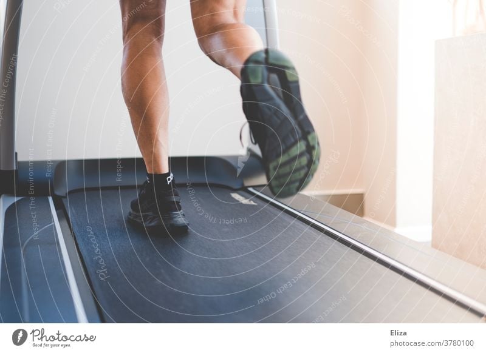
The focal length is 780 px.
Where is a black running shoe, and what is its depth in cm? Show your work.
Pixel: (279, 121)
Edge pixels: (261, 51), (297, 191)
Span in the image = sqrt((297 - 261)^2 + (191 - 51)^2) = 145 px
True span: about 27.0 cm
Distance from the camera = focal length * true span / span in the image = 780 * 27.0 / 145 = 145.2 cm
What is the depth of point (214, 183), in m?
2.03
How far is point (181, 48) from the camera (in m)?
2.10
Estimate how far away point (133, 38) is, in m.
1.59
